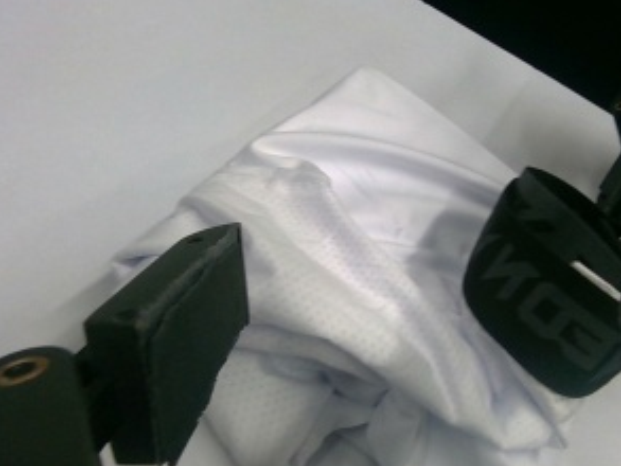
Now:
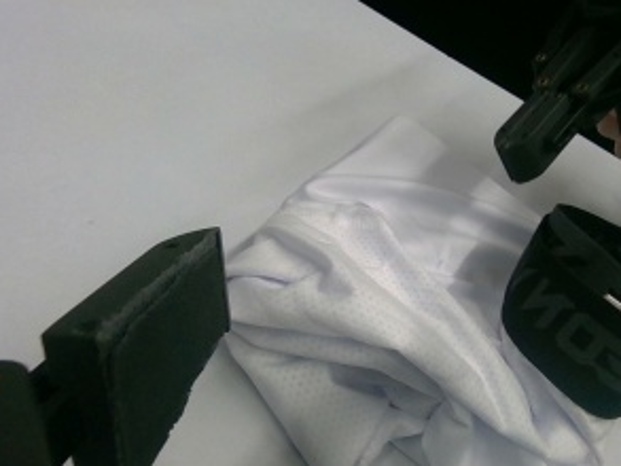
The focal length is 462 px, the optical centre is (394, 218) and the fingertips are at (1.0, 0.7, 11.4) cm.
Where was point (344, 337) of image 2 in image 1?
[266, 325]
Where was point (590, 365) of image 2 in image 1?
[555, 340]
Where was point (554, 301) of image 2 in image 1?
[517, 270]
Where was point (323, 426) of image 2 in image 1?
[251, 422]
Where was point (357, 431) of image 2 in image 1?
[292, 424]
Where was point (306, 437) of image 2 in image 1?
[233, 434]
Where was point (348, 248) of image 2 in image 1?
[284, 219]
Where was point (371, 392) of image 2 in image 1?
[311, 380]
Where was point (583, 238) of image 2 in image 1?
[552, 201]
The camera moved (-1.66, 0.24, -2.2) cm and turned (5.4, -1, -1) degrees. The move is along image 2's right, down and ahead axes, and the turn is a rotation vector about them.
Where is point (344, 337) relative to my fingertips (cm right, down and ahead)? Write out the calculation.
Same point in image 1: (266, 325)
Lens distortion: small
Corrected for the turn = (266, 325) rotated by (-5.4, 1, 1) degrees = (269, 369)
Parallax in x = 269 - 344 = -75 px
Pixels from centre = 269 - 394 = -125 px
Depth = (focal length * move right - pixels from centre * move ahead) / parallax = (462 * (-1.66) - (-125) * (-2.2)) / (-75) = (-766.92 - 275) / (-75) = -1041.92 / (-75) = 13.9 cm
Right of the camera = (x - centre x) * depth / focal length = (344 - 394) * 13.9 / 462 = -1.5 cm
Down from the camera = (y - centre y) * depth / focal length = (337 - 218) * 13.9 / 462 = 3.6 cm
From the fingertips = (right, down, depth) - fingertips = (-1.5, 3.6, 13.9) - (1.0, 0.7, 11.4) = (-2.5, 2.9, 2.5) cm
Between the fingers? no
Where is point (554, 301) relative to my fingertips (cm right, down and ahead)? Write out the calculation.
Same point in image 1: (517, 270)
Lens distortion: small
Corrected for the turn = (517, 270) rotated by (-5.4, 1, 1) degrees = (526, 317)
Parallax in x = 526 - 554 = -28 px
Pixels from centre = 526 - 394 = 132 px
Depth = (focal length * move right - pixels from centre * move ahead) / parallax = (462 * (-1.66) - 132 * (-2.2)) / (-28) = (-766.92 - (-290.4)) / (-28) = -476.52 / (-28) = 17.0 cm
Right of the camera = (x - centre x) * depth / focal length = (554 - 394) * 17.0 / 462 = 5.9 cm
Down from the camera = (y - centre y) * depth / focal length = (301 - 218) * 17.0 / 462 = 3.1 cm
From the fingertips = (right, down, depth) - fingertips = (5.9, 3.1, 17.0) - (1.0, 0.7, 11.4) = (4.9, 2.4, 5.6) cm
Between the fingers? no
